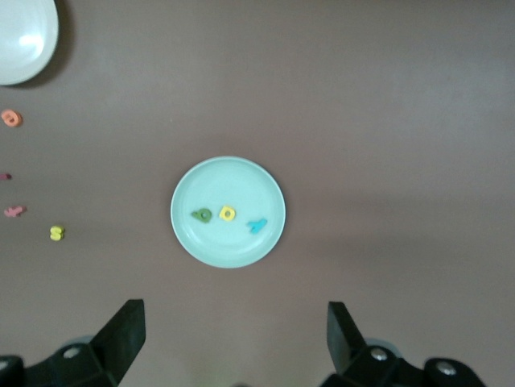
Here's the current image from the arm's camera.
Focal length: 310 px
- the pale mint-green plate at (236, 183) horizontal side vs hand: Left.
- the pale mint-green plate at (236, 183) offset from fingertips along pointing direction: 15.3 inches.
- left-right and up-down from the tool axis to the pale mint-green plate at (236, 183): Left by 1.0 inches / up by 1.4 inches.
